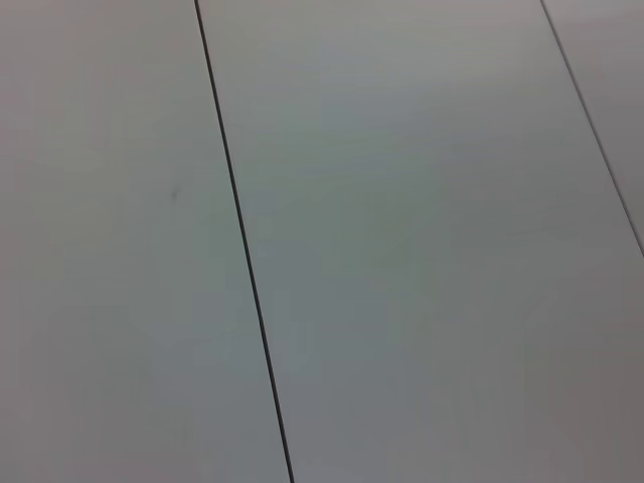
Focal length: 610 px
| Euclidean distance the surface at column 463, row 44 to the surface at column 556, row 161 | 16.5 cm. |
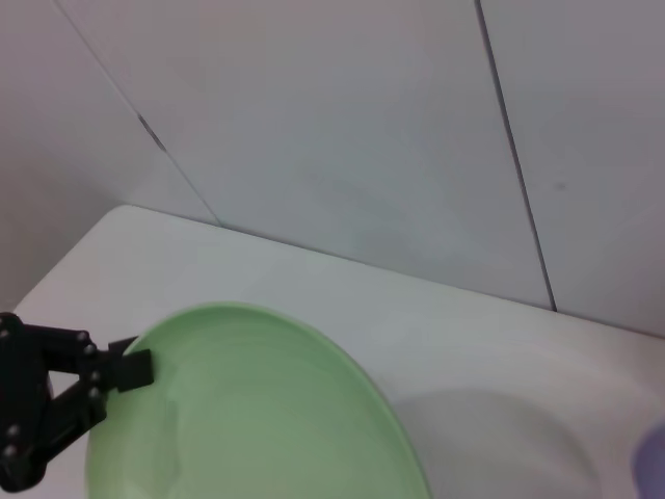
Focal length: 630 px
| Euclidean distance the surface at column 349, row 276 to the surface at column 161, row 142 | 24.0 cm. |
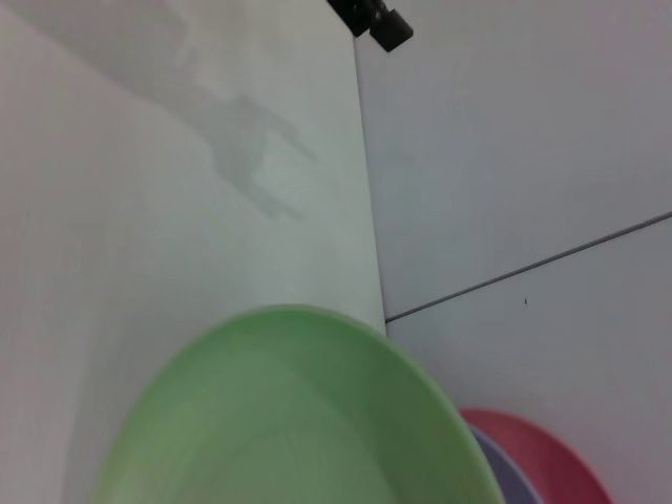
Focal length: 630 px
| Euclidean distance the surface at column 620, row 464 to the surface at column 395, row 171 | 32.1 cm. |
